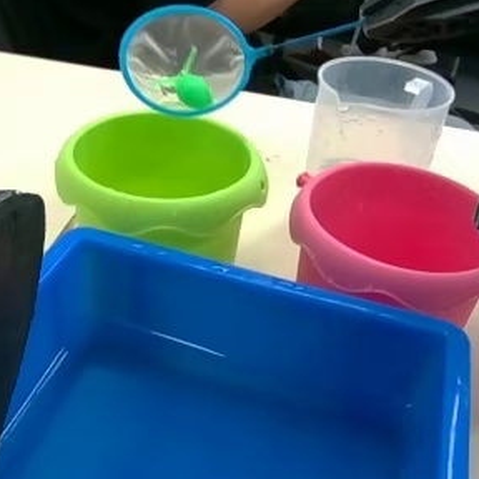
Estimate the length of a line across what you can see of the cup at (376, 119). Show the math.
Actual size ≈ 7.8 cm
Endpoints: (314, 111), (441, 128)
Apparent size = √((441 − 314)² + (128 − 111)²) = 128 px
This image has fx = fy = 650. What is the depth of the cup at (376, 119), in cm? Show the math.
Depth = focal length × actual size ÷ apparent size = 650 × 7.8 ÷ 128 = 39.6 cm
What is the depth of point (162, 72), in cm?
40.3
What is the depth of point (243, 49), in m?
0.39
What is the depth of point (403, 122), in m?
0.36
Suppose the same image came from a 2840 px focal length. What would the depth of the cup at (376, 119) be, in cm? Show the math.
Depth = focal length × actual size ÷ apparent size = 2840 × 7.8 ÷ 128 = 173.1 cm
